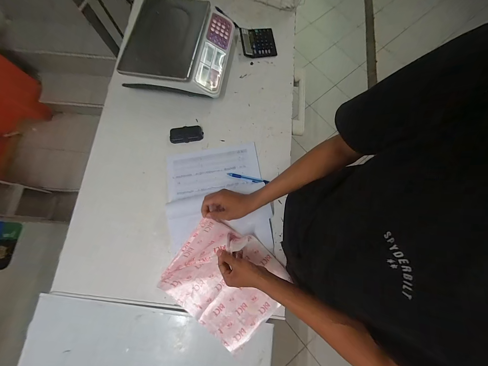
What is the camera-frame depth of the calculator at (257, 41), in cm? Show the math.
Opposite edges: (241, 42), (275, 42)
Real span across the line of sight ≈ 13.1 cm
Span in pixels = 275 − 241 = 34 px
Focal length ≈ 210 px
Distance = focal length × real span / span in pixels = 210 × 13.1 / 34 = 80.9 cm
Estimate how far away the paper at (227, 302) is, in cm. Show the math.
Opposite edges: (186, 240), (270, 317)
Real span across the line of sight ≈ 30.6 cm
Span in pixels = √((270 − 186)² + (317 − 240)²) = 114 px
Distance = focal length × real span / span in pixels = 210 × 30.6 / 114 = 56.4 cm
